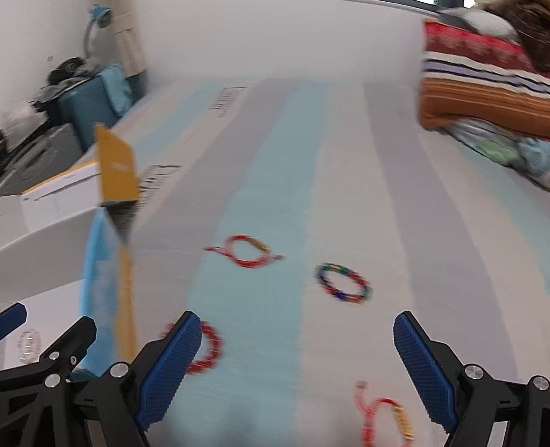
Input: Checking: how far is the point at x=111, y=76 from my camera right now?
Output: 0.903 m.
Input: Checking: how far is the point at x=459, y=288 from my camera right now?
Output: 0.307 m.
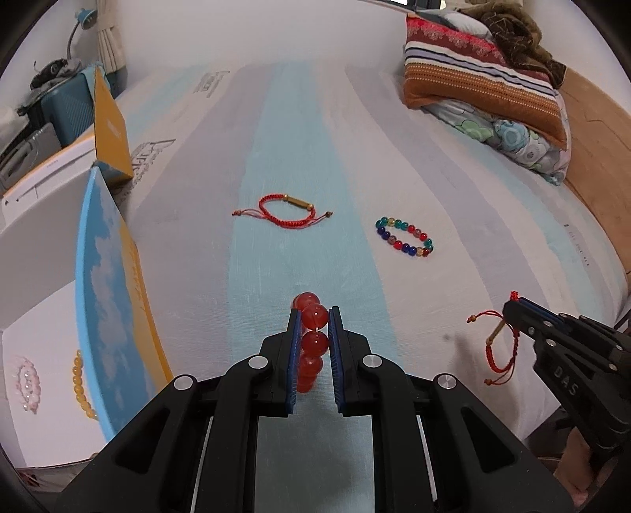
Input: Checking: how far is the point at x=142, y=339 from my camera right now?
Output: 0.141 m.
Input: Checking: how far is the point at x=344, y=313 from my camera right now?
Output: 0.214 m.
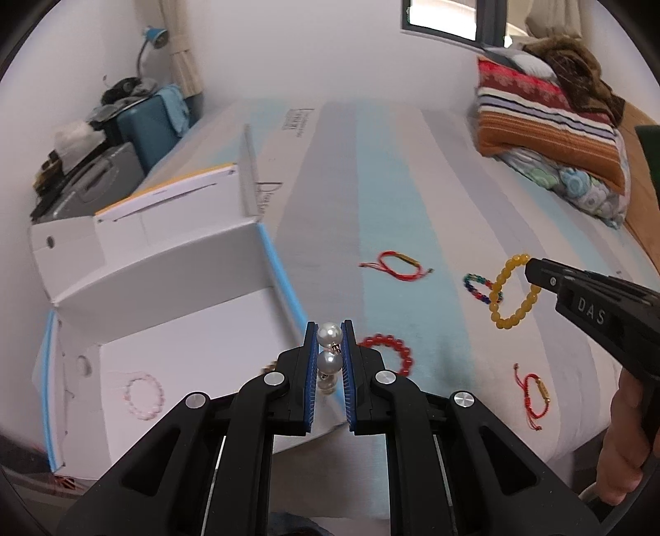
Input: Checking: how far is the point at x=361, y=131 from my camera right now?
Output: 0.789 m.
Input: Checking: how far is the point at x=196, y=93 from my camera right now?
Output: 0.842 m.
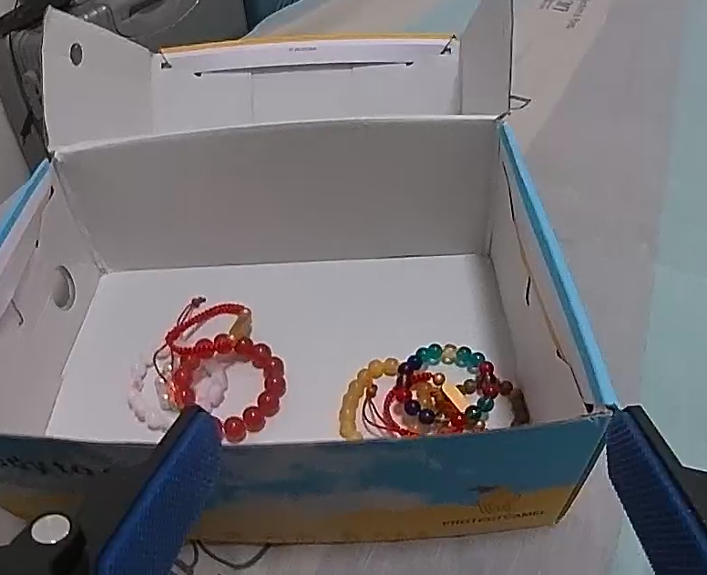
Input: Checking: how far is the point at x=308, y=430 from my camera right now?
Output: 0.328 m.
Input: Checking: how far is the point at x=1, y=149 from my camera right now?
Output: 0.874 m.
